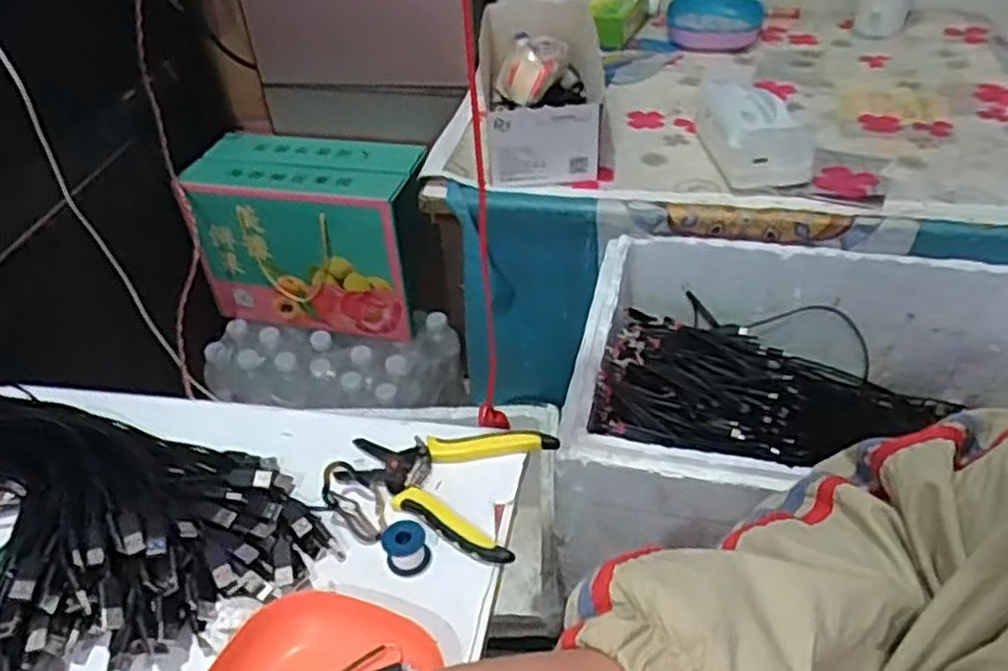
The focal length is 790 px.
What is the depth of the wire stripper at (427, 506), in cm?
59.7
